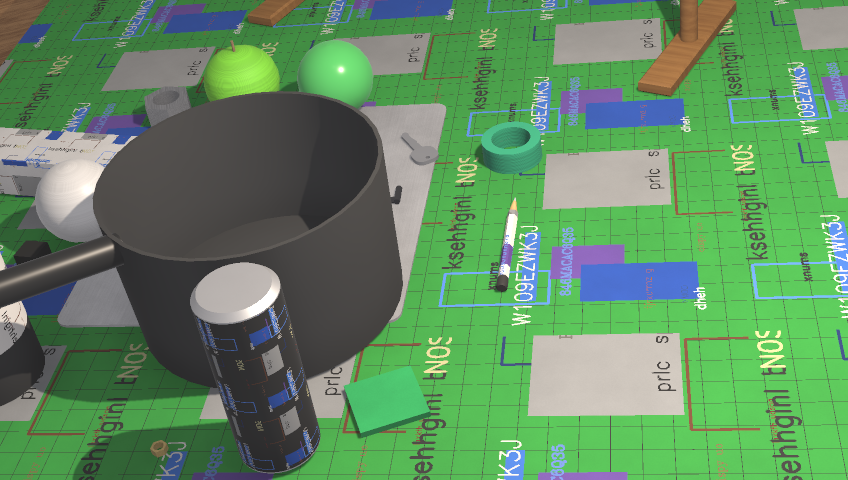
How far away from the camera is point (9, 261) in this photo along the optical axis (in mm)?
1002

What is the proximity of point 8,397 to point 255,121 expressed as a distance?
26.7 cm

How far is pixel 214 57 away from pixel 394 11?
230 millimetres

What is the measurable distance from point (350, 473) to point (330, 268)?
13.1cm

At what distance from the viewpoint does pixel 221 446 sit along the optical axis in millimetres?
806

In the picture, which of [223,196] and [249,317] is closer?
[249,317]

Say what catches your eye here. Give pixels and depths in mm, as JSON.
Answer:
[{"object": "can", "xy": [256, 366], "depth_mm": 721}, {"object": "pencil", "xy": [507, 248], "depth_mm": 916}]

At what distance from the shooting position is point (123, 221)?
891 millimetres

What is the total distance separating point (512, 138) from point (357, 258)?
0.260 meters

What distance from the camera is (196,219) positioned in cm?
96.3

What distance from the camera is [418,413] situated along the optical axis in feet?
2.621

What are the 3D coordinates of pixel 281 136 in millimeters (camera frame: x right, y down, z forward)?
(-108, -79, 944)

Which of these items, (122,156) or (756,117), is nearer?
(122,156)

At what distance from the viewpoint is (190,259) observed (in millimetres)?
773

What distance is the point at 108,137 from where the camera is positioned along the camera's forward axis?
3.470 ft

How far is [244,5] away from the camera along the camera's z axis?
1.314 metres

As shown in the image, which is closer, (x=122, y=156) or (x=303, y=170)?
(x=122, y=156)

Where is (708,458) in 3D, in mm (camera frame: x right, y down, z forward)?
(170, 131, 743)
